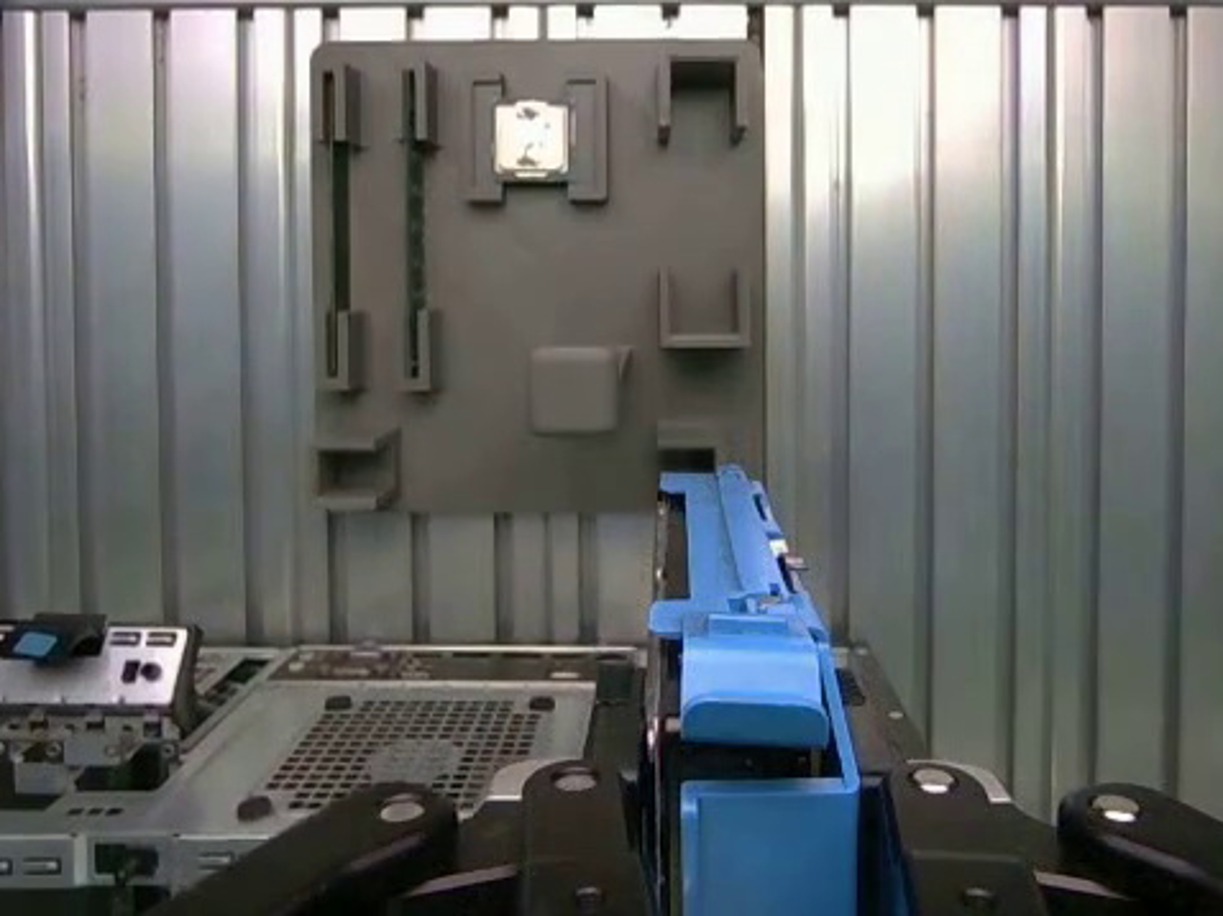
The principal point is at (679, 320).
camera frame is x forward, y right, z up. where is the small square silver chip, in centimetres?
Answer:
(45.3, -6.8, 8.1)
